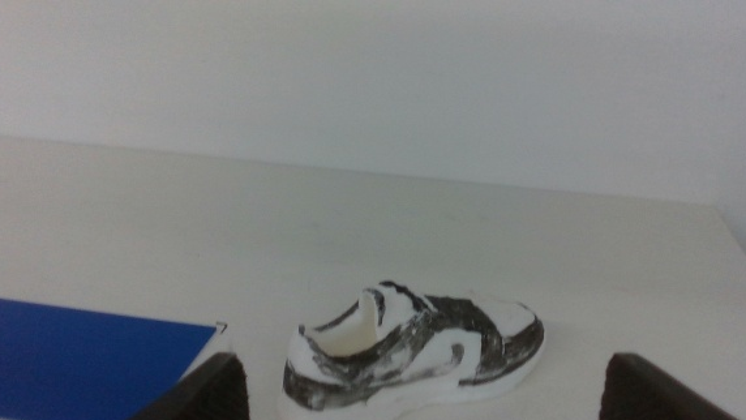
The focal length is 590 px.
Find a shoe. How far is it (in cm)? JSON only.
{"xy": [415, 350], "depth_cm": 33.3}
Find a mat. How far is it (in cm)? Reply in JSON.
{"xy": [84, 365], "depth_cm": 36.5}
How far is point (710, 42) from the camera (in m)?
0.557
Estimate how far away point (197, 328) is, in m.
0.405
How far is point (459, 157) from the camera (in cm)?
64.6
